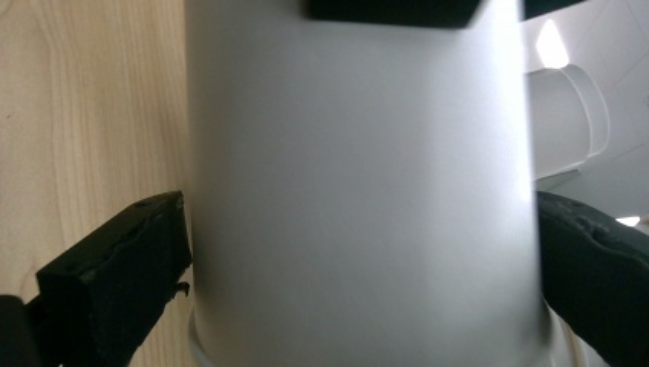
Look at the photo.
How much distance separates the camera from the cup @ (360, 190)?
2.2 in
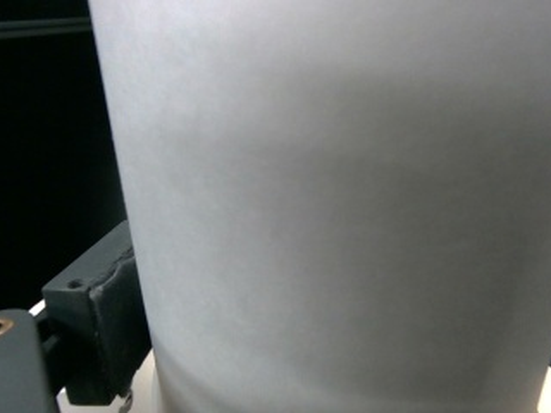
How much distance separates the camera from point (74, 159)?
47.1 in
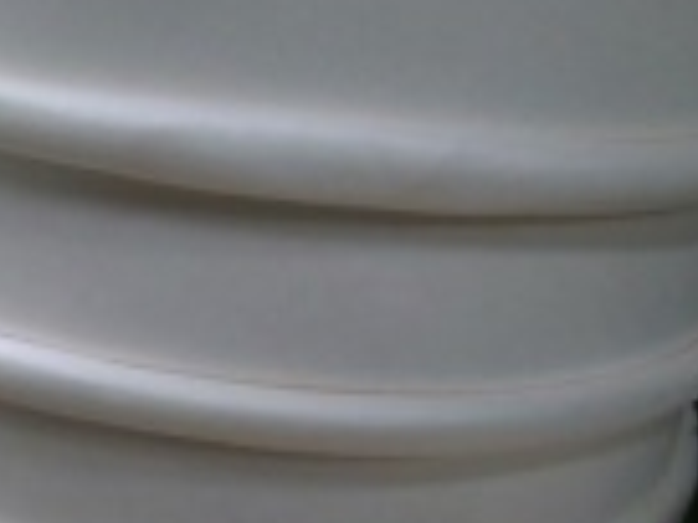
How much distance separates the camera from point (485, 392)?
2.3 in
